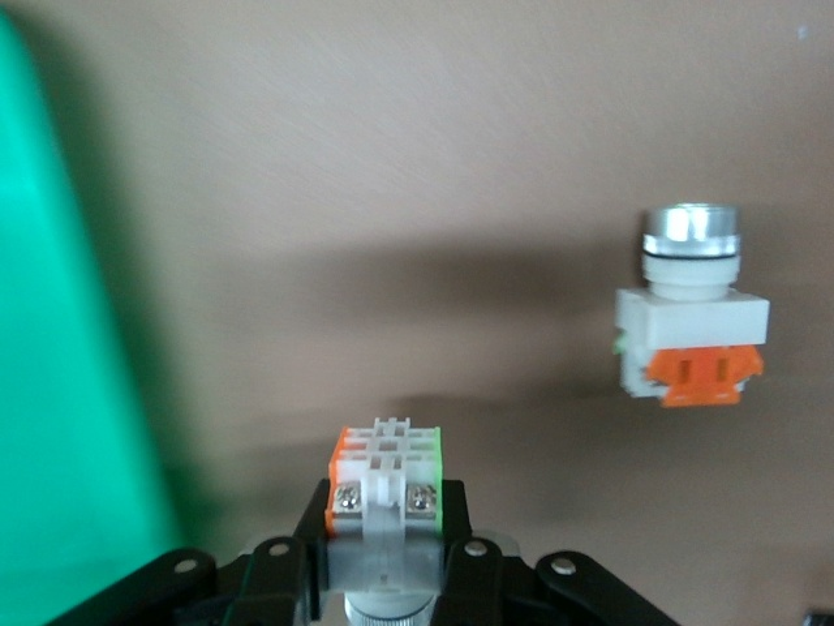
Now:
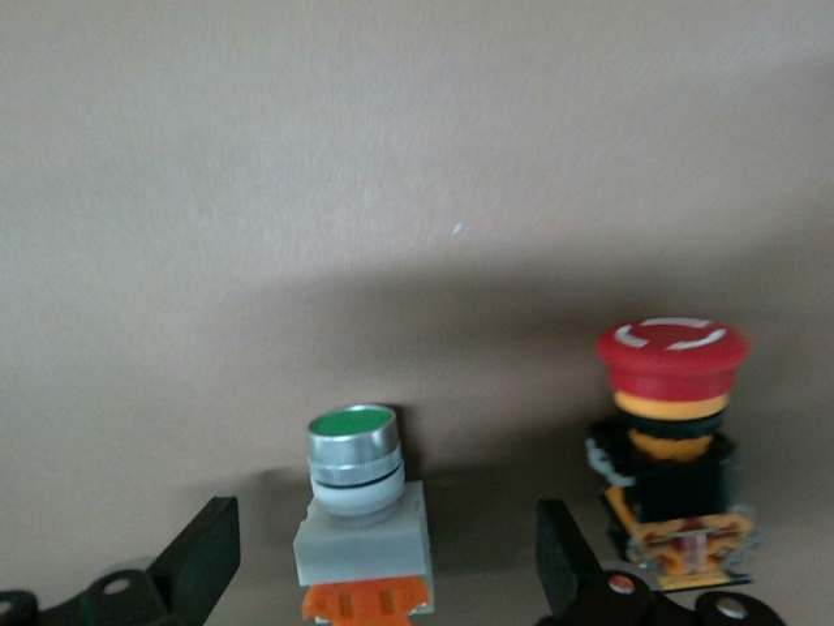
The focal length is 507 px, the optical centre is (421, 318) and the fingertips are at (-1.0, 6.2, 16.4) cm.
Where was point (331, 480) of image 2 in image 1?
[684, 251]
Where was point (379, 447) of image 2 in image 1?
[731, 225]
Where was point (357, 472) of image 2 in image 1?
[711, 246]
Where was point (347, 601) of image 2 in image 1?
[687, 367]
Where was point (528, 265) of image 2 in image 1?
out of view
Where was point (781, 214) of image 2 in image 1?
out of view
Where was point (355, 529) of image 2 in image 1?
[702, 301]
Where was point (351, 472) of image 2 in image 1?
[705, 245]
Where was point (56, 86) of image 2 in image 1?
out of view
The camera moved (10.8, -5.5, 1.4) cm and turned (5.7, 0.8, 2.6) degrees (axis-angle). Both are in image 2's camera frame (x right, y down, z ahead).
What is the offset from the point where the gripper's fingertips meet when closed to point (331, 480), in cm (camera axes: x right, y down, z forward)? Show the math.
Same point in image 1: (684, 251)
Lens distortion: small
With the camera's turn undone = (684, 251) rotated by (-5.7, -0.8, -2.6) degrees = (671, 291)
Parallax in x = 671 - 331 = 340 px
Pixels from centre = 671 - 421 = 250 px
Depth = (focal length * move right - pixels from centre * move ahead) / parallax = (507 * 10.8 - 250 * 1.4) / 340 = (5475.6 - 350) / 340 = 5125.6 / 340 = 15.1 cm
Right of the camera = (x - centre x) * depth / focal length = (331 - 421) * 15.1 / 507 = -2.7 cm
Down from the camera = (y - centre y) * depth / focal length = (480 - 318) * 15.1 / 507 = 4.8 cm
Offset = (right, down, depth) - fingertips = (-2.7, 4.8, 15.1) - (-1.0, 6.2, 16.4) = (-1.7, -1.4, -1.3) cm
Between the fingers? maybe
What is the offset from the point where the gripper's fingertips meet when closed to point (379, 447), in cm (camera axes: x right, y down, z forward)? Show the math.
Same point in image 1: (731, 225)
Lens distortion: small
With the camera's turn undone = (731, 225) rotated by (-5.7, -0.8, -2.6) degrees = (714, 263)
Parallax in x = 714 - 379 = 335 px
Pixels from centre = 714 - 421 = 293 px
Depth = (focal length * move right - pixels from centre * move ahead) / parallax = (507 * 10.8 - 293 * 1.4) / 335 = (5475.6 - 410.2) / 335 = 5065.4 / 335 = 15.1 cm
Right of the camera = (x - centre x) * depth / focal length = (379 - 421) * 15.1 / 507 = -1.3 cm
Down from the camera = (y - centre y) * depth / focal length = (447 - 318) * 15.1 / 507 = 3.8 cm
Offset = (right, down, depth) - fingertips = (-1.3, 3.8, 15.1) - (-1.0, 6.2, 16.4) = (-0.3, -2.4, -1.3) cm
Between the fingers? no
